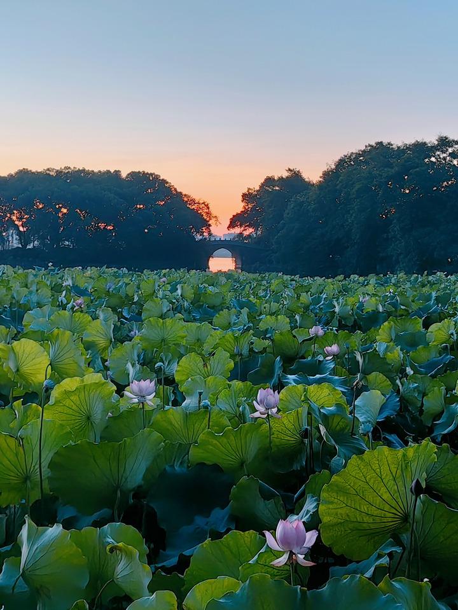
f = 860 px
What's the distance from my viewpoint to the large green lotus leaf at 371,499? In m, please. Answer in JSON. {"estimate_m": 3.032}
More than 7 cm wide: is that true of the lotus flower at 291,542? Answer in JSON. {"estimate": true}
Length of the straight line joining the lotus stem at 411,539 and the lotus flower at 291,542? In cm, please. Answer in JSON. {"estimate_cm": 50.4}
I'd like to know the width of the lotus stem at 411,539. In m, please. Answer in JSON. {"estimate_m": 0.011}
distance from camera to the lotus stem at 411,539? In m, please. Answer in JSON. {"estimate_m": 2.986}
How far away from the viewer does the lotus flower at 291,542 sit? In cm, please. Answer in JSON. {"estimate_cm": 273.8}
